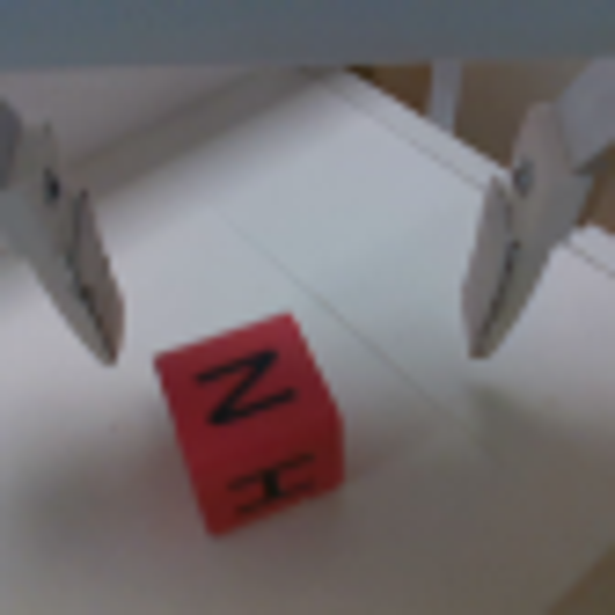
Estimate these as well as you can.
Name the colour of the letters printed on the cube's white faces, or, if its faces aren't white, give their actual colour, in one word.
Red

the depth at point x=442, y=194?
about 25 centimetres

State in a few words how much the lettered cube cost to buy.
Can't tell from the photo.

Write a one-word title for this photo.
Cube

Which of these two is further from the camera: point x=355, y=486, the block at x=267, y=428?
point x=355, y=486

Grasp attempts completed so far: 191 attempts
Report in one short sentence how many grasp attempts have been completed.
So far, 191 attempts have been completed.

